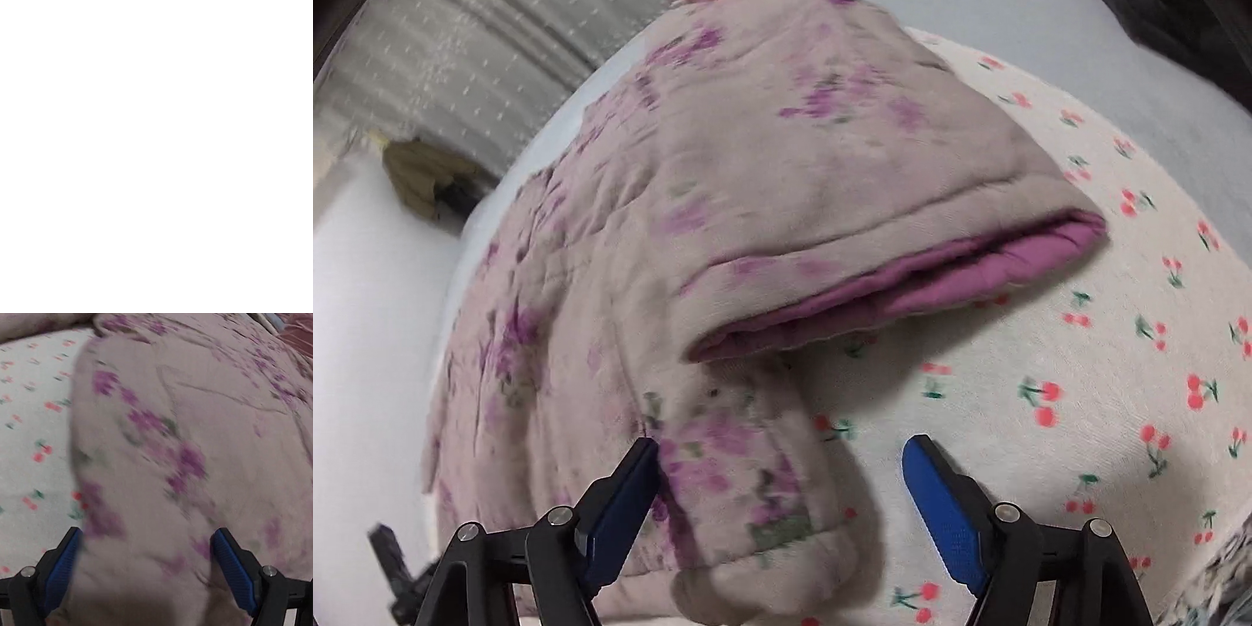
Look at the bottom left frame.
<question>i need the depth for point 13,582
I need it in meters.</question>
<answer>approx. 0.053 meters</answer>
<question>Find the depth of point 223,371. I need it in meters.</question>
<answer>approx. 0.174 meters</answer>
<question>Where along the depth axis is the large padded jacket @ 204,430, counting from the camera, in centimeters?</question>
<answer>approx. 12.4 centimeters</answer>
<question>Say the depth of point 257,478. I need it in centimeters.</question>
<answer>approx. 12.2 centimeters</answer>
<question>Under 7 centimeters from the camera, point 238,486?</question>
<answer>nope</answer>
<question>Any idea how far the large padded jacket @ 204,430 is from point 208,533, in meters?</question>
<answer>approx. 0.063 meters</answer>
